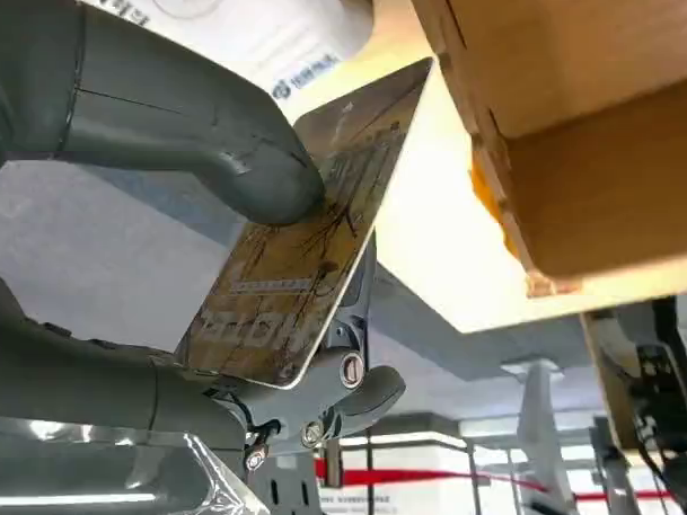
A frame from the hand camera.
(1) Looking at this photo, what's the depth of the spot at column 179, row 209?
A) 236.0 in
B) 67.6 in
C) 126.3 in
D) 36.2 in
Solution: B) 67.6 in
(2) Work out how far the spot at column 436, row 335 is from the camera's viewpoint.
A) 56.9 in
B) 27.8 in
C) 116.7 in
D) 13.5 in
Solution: C) 116.7 in
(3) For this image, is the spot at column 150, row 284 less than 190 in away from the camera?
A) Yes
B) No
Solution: A) Yes
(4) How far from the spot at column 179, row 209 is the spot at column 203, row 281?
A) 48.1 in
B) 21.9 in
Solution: B) 21.9 in
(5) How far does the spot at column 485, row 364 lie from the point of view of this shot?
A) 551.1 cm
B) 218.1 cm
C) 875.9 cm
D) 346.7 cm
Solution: D) 346.7 cm
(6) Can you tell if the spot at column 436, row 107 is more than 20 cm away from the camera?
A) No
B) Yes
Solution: B) Yes
